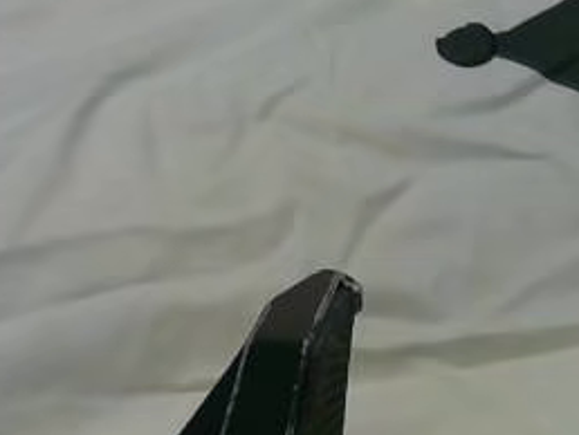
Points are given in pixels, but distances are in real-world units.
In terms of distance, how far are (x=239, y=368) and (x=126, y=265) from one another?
15.8 cm

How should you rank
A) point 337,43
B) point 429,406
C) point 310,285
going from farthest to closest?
point 337,43, point 429,406, point 310,285

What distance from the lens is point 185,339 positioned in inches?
9.16

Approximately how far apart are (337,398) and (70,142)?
172 mm

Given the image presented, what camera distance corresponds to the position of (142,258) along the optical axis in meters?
0.24

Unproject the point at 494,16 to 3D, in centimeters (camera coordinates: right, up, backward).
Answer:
(5.9, 5.8, -25.7)

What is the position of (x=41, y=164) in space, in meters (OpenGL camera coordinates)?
(-0.063, 0.014, -0.253)

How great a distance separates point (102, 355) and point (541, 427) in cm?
10.7

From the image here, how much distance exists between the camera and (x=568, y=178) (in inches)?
9.25

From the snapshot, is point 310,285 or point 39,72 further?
point 39,72

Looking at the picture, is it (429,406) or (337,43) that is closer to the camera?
(429,406)

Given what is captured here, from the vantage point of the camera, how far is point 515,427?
0.691 ft

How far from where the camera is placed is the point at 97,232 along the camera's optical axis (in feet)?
0.80

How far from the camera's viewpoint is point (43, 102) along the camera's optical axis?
10.45 inches

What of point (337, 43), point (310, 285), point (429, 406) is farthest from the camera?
point (337, 43)

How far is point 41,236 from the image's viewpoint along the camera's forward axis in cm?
24.5

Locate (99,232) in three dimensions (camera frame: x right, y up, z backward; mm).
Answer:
(-47, -4, -244)

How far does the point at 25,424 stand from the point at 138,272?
4.3 centimetres

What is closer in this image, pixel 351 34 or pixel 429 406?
pixel 429 406

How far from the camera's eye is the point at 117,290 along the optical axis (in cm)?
23.7

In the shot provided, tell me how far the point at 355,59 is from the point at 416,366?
0.09 meters

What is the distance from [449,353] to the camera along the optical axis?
22.6 centimetres

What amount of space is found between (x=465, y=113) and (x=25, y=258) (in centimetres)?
11.8
